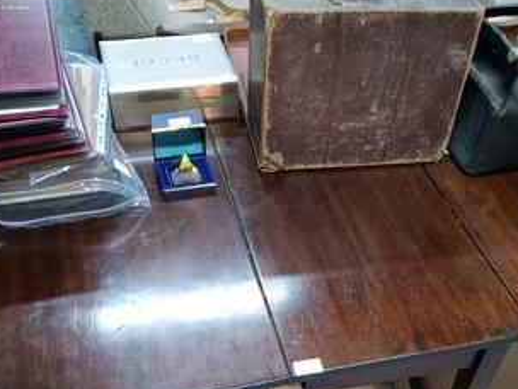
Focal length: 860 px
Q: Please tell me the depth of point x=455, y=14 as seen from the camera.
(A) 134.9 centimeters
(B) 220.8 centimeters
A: (A)
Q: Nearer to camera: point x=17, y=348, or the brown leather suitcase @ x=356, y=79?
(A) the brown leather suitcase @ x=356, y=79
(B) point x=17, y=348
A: (B)
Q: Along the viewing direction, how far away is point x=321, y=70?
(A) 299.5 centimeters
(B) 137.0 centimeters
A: (B)
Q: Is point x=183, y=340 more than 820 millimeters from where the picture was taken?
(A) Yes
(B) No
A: (A)
